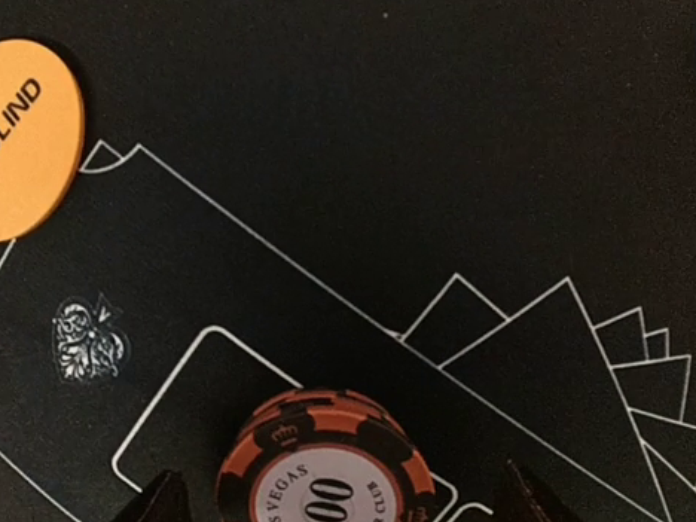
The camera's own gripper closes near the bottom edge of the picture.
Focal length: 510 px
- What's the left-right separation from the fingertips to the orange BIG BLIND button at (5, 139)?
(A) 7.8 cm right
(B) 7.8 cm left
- B
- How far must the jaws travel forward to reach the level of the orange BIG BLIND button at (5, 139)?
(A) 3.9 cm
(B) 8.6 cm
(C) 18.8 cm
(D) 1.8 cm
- A
